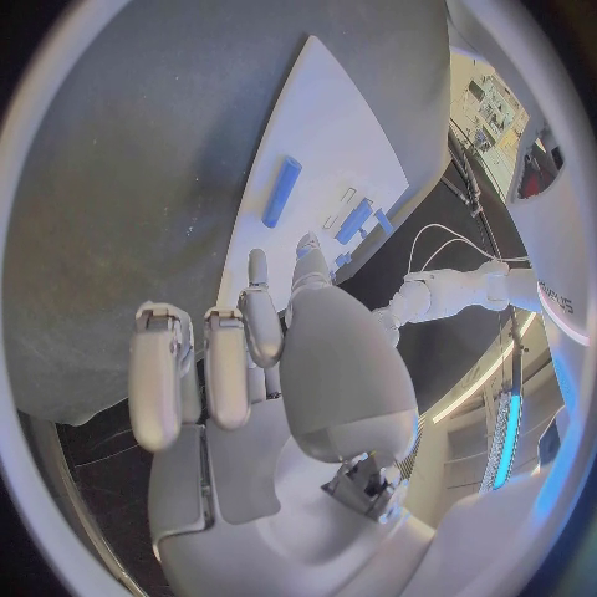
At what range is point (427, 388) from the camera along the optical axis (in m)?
0.86

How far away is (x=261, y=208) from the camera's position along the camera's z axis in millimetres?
137

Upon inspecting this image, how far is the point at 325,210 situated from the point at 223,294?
0.16m

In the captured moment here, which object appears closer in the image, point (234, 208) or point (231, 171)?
point (231, 171)

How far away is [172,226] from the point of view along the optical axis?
0.10m

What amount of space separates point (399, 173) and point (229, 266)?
1.032 ft

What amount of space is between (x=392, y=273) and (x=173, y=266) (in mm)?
863

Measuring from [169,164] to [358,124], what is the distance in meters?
0.16

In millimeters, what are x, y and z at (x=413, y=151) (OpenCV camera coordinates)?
(210, -203, 201)

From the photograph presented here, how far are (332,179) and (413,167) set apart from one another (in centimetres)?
24.9

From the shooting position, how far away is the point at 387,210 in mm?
357

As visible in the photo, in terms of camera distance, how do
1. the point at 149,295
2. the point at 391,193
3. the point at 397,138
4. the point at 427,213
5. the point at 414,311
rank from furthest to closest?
1. the point at 427,213
2. the point at 414,311
3. the point at 391,193
4. the point at 397,138
5. the point at 149,295

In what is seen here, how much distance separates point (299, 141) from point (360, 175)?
0.378ft

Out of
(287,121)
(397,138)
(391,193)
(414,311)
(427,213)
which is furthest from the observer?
(427,213)

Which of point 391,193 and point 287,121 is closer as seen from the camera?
point 287,121

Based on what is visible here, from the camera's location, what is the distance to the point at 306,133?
103mm

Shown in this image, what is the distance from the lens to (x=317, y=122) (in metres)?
0.10

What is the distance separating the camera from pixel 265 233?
168 millimetres

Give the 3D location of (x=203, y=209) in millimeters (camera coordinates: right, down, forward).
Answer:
(-66, -52, 108)

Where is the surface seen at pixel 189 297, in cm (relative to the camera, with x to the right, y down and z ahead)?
(-11.8, 0.1, 17.1)

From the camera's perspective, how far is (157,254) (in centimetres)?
10.5

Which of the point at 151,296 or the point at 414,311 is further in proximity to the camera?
the point at 414,311

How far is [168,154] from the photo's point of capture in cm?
6.4
